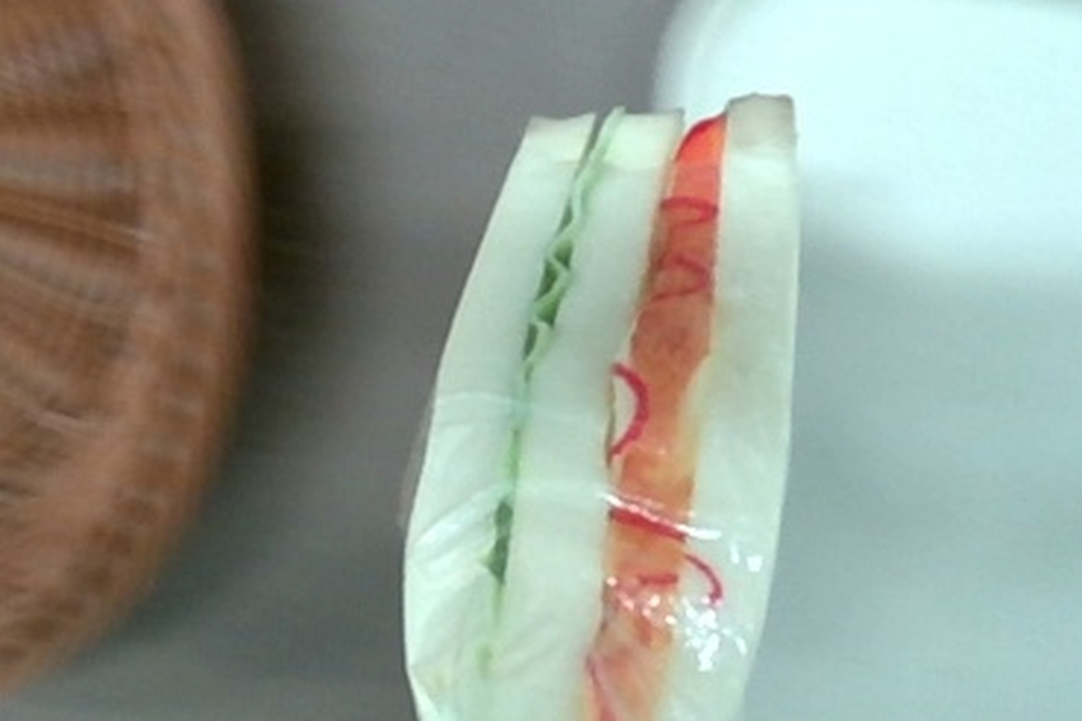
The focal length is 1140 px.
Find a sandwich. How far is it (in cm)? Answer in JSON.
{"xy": [602, 520], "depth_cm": 13.2}
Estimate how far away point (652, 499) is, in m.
0.134
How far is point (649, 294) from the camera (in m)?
0.152
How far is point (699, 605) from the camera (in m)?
0.130
